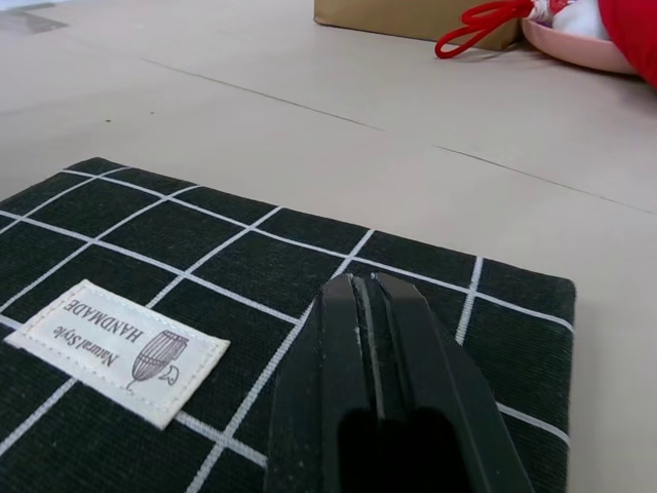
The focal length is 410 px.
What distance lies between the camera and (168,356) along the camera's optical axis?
0.10 m

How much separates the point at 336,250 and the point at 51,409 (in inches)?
3.34

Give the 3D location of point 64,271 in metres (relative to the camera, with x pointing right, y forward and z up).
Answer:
(-0.082, 0.127, -0.008)

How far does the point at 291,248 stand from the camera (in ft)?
0.43

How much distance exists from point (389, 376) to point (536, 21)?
40.9 cm

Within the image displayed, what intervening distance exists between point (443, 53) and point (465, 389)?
1.214 feet

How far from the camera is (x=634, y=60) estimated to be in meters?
0.28

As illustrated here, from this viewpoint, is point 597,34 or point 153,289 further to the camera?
point 597,34

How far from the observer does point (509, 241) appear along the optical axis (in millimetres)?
166

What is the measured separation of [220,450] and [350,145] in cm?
18.8

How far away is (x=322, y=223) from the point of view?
0.473ft

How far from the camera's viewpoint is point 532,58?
1.194 ft

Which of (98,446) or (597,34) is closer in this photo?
(98,446)

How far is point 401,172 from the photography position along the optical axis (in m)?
0.21

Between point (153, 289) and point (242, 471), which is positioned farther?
point (153, 289)

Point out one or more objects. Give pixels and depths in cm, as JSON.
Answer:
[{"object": "white label", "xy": [119, 349], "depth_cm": 10.2}]

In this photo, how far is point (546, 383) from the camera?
95 mm

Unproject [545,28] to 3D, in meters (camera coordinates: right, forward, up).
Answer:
(0.187, 0.339, 0.184)
